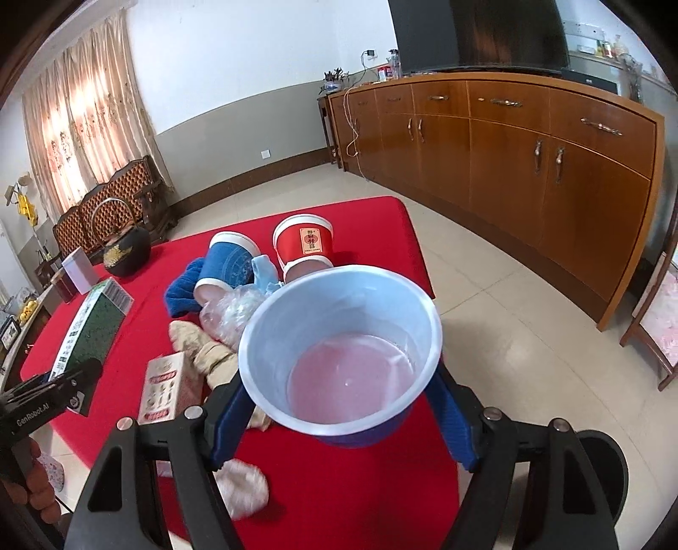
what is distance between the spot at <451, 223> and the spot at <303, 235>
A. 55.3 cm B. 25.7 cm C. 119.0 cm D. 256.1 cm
C
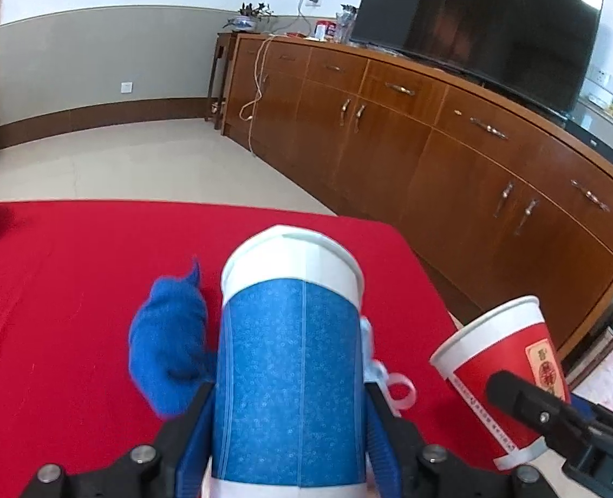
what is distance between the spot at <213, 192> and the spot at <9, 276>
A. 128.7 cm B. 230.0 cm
A
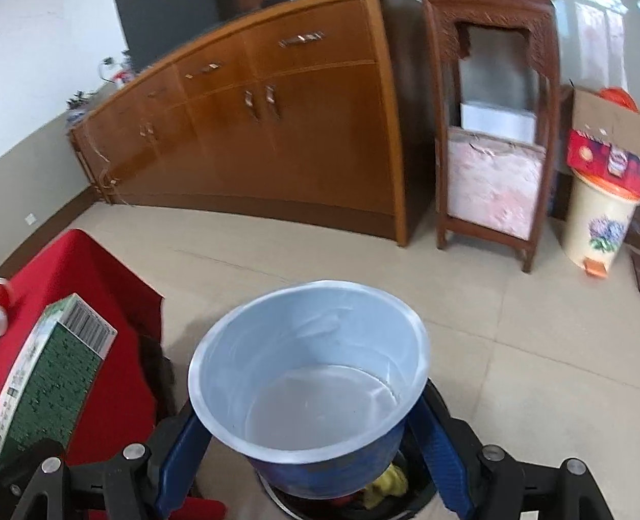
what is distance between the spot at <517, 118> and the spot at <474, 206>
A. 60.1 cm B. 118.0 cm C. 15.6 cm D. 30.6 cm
D
